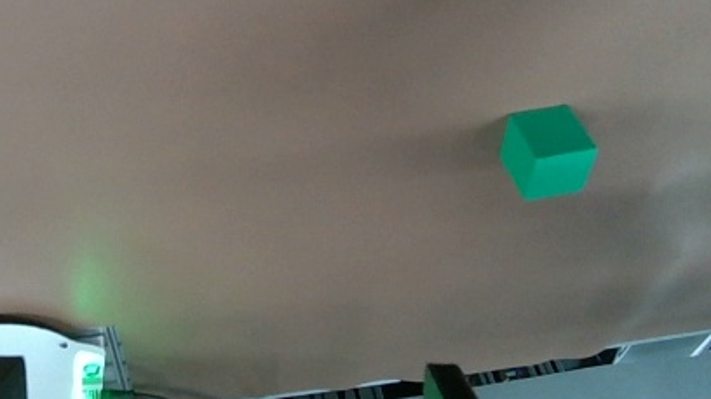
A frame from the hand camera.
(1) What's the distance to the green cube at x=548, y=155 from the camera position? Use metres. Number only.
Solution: 0.499
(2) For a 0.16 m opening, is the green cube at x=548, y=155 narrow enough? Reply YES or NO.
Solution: YES
